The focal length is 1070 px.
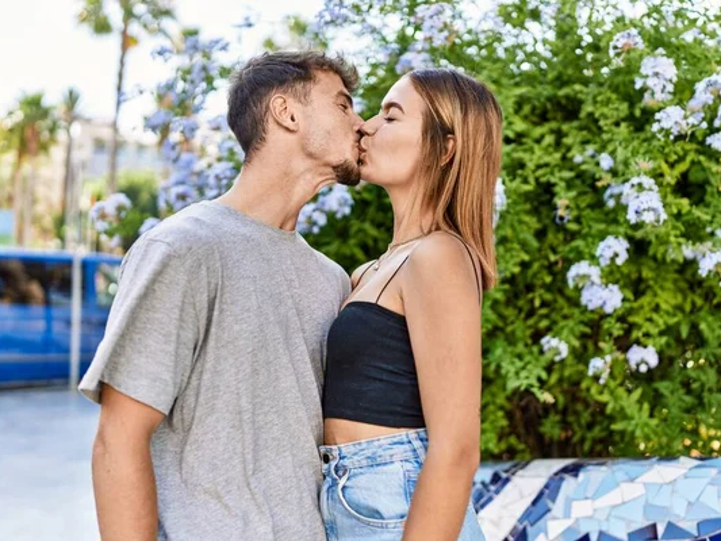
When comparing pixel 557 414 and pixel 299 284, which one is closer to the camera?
pixel 299 284

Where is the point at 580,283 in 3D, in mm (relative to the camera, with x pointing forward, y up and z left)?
(3858, -46, -796)

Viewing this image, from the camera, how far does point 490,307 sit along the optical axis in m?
3.97

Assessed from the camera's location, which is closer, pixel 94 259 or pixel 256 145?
pixel 256 145

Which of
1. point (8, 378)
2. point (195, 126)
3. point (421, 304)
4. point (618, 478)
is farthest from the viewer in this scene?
point (8, 378)

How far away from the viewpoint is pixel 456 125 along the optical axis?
2.13m

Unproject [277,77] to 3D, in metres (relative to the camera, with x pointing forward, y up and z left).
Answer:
(2.22, 0.40, 0.17)

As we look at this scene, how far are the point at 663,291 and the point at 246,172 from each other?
88.6 inches

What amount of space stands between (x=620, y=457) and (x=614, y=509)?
1.44 ft

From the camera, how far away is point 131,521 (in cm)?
178

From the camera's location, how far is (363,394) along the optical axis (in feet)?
6.59

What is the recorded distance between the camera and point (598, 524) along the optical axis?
11.5ft

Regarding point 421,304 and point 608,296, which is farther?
point 608,296

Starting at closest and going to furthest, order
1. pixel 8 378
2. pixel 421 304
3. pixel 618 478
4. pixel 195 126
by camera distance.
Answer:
1. pixel 421 304
2. pixel 618 478
3. pixel 195 126
4. pixel 8 378

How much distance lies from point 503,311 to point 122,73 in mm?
25227

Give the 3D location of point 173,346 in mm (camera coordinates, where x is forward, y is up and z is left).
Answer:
(1814, -130, 318)

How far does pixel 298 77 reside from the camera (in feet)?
7.31

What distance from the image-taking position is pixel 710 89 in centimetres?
382

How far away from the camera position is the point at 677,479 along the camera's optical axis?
138 inches

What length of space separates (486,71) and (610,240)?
0.80 meters

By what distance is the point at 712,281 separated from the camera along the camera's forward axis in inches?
154

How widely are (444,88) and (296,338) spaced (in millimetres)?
589

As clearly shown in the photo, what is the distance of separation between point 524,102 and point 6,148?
3911cm
